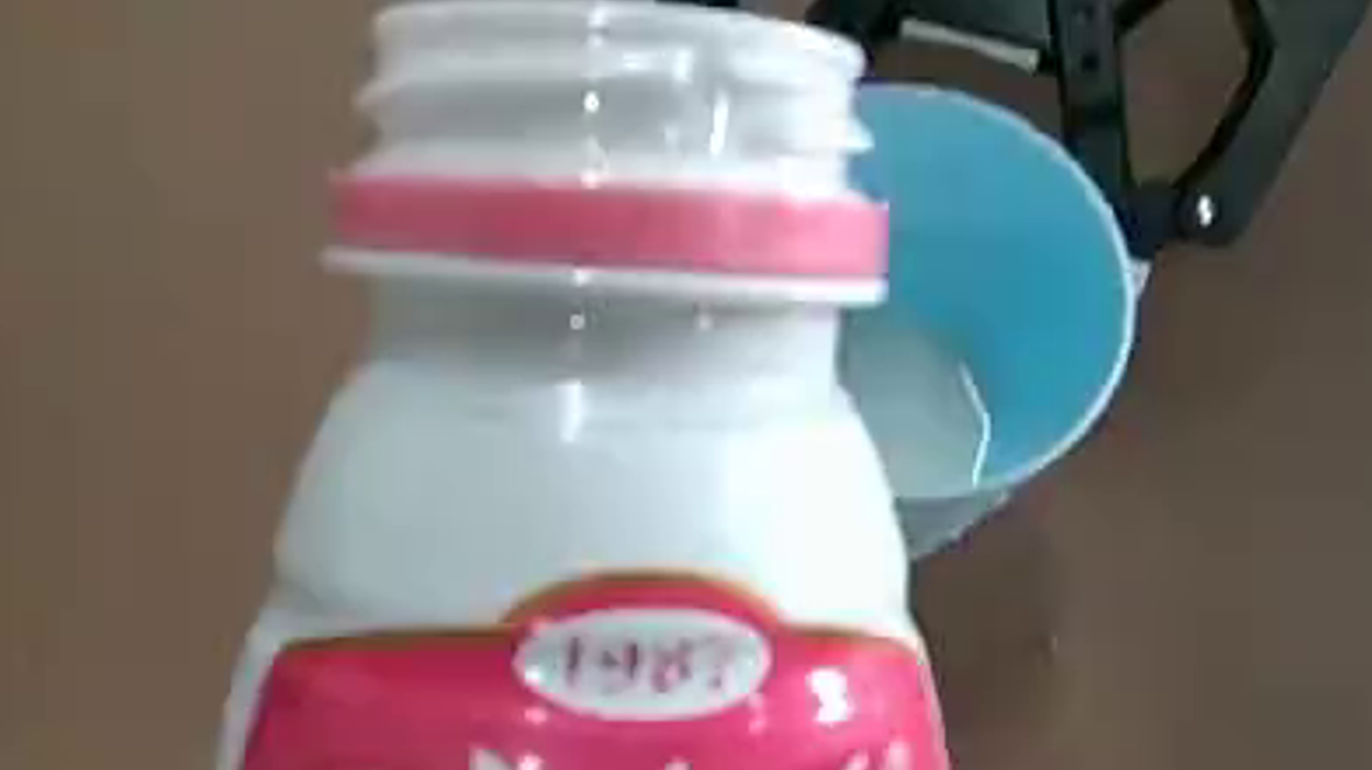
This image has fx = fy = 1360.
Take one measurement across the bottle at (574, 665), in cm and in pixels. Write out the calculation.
Actual size ≈ 4.4 cm
Edge pixels: (236, 665), (925, 665)
Apparent size = 925 − 236 = 689 px
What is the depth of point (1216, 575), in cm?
29.8
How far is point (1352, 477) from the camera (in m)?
0.305
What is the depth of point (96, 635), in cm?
29.1
